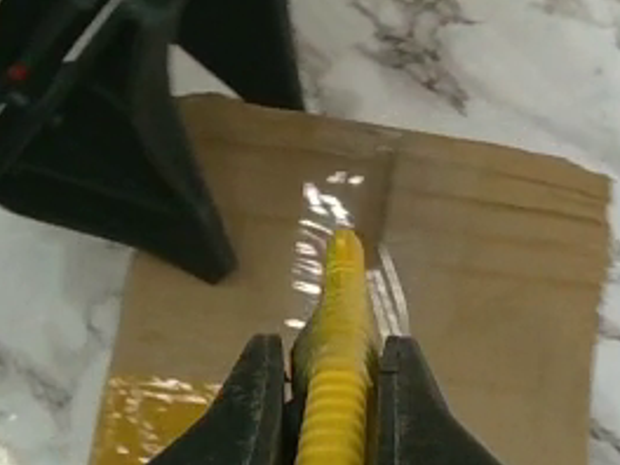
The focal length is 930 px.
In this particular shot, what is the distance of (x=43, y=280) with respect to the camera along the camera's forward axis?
0.497m

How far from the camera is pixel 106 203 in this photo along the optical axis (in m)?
0.277

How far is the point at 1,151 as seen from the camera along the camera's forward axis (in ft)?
0.824

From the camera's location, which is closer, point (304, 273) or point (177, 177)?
point (177, 177)

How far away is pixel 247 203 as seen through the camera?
1.031 feet

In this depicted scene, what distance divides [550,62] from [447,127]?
0.238ft

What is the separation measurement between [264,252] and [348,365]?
18.4 cm

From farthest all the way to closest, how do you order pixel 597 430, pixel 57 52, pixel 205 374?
pixel 597 430
pixel 205 374
pixel 57 52

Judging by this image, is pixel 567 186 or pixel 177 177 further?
pixel 567 186

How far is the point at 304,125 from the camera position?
0.318 meters

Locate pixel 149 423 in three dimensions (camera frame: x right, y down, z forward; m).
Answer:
(-0.051, 0.061, 0.296)

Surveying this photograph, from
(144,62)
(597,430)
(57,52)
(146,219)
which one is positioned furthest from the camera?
(597,430)

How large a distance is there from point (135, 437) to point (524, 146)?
11.64 inches

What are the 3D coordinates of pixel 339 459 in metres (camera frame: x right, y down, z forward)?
(0.004, 0.026, 0.107)

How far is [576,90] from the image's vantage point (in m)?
0.512

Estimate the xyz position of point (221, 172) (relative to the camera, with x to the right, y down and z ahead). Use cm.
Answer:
(-2.9, -2.0, 31.6)

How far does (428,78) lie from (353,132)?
216mm

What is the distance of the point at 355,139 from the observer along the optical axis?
31.5 cm

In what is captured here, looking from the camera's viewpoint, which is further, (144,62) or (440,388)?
(440,388)

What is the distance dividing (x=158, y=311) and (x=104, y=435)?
1.68 inches

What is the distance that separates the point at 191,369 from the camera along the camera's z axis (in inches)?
11.88

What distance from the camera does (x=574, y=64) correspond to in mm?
517

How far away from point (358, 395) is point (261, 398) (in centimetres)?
1.4
